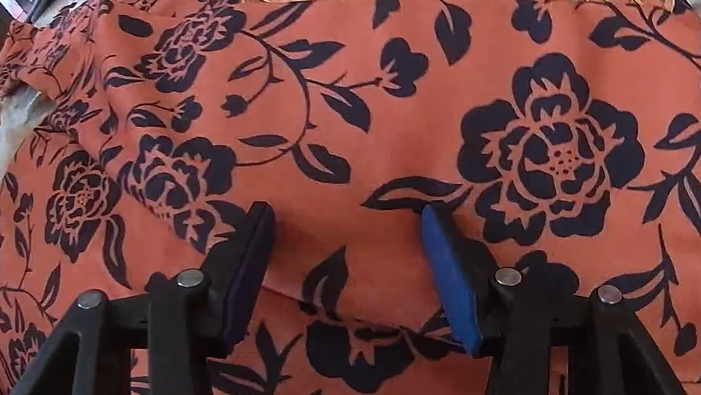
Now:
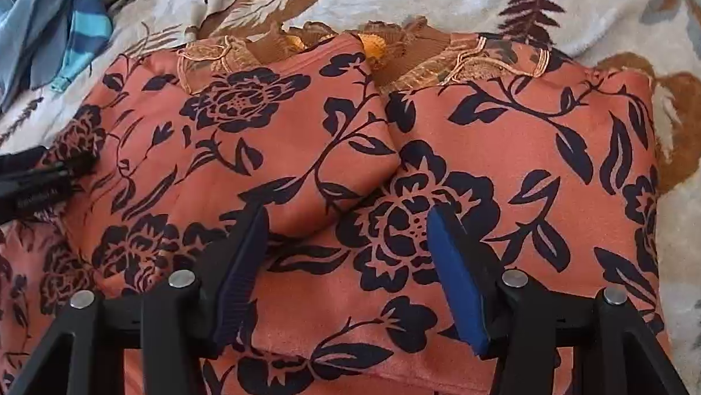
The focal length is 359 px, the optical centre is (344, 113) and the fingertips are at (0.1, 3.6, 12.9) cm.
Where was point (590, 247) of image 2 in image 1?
out of view
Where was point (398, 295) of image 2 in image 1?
[532, 249]
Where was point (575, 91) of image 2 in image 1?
out of view
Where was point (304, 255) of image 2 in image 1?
[413, 189]
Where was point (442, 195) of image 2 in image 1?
[585, 125]
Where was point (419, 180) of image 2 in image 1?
[561, 103]
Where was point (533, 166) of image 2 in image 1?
[680, 108]
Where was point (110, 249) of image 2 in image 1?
[143, 166]
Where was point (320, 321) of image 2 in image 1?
[430, 278]
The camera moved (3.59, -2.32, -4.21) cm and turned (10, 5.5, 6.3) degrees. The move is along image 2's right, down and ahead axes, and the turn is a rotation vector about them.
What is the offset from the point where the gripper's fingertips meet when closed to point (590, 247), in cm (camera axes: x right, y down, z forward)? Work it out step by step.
In image 1: out of view, so can't triangulate
Depth ~ 11.5 cm
Right of the camera ~ 10.2 cm
Down from the camera ~ 5.5 cm
From the fingertips = (right, down, depth) - fingertips = (10.2, 5.5, 11.5) - (0.1, 3.6, 12.9) = (10.1, 1.9, -1.4) cm
Between the fingers? no
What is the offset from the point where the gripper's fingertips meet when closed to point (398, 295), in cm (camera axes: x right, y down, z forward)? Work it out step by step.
In image 1: (532, 249)
Lens distortion: too large to triangulate
Depth ~ 14.1 cm
Right of the camera ~ 2.3 cm
Down from the camera ~ 7.9 cm
From the fingertips = (right, down, depth) - fingertips = (2.3, 7.9, 14.1) - (0.1, 3.6, 12.9) = (2.2, 4.3, 1.2) cm
Between the fingers? no
